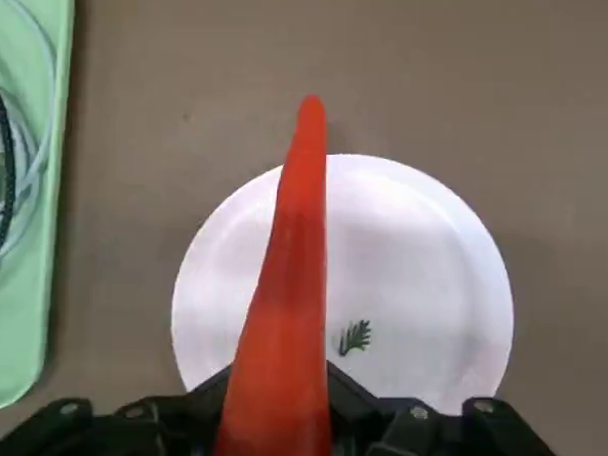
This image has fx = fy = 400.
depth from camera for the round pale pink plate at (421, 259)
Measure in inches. 8.6 in.
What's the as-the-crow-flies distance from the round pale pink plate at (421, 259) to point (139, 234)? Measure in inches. 6.3 in.
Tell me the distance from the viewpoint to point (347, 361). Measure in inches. 9.0 in.
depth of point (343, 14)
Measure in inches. 8.5 in.
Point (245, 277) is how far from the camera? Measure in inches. 8.8 in.
